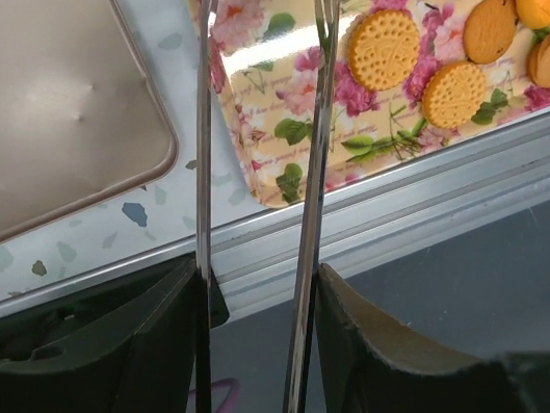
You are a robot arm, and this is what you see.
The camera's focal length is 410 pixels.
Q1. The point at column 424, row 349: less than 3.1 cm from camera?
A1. No

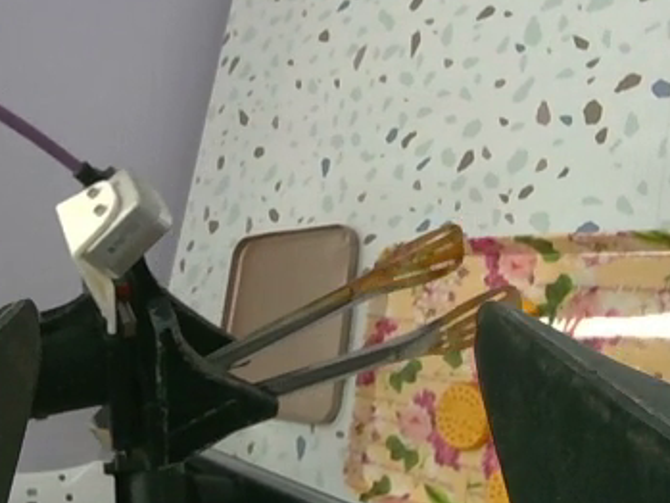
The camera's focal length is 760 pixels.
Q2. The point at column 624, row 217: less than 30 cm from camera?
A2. No

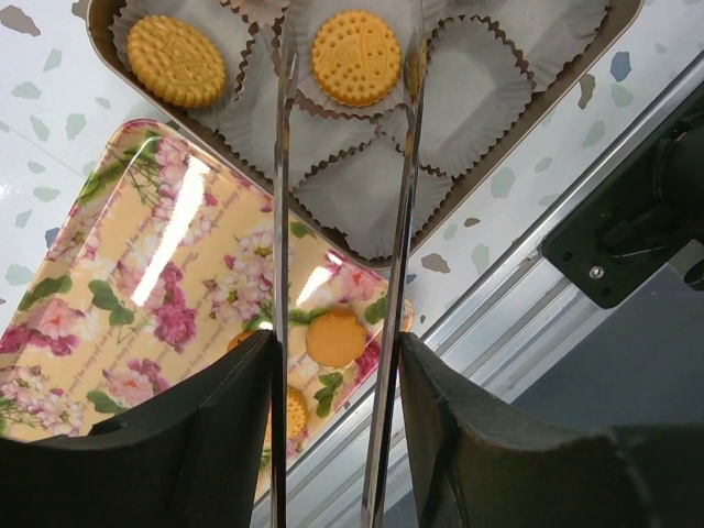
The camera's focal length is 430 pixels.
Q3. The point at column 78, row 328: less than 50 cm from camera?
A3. Yes

